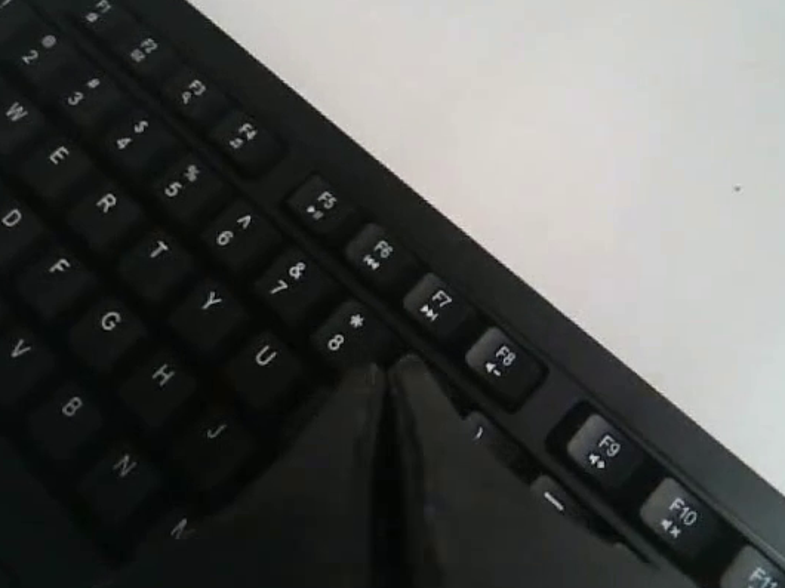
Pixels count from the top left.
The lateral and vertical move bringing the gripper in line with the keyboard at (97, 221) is 7 centimetres left and 2 centimetres up.
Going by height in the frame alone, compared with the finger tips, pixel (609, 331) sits higher.
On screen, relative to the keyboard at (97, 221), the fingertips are lower.
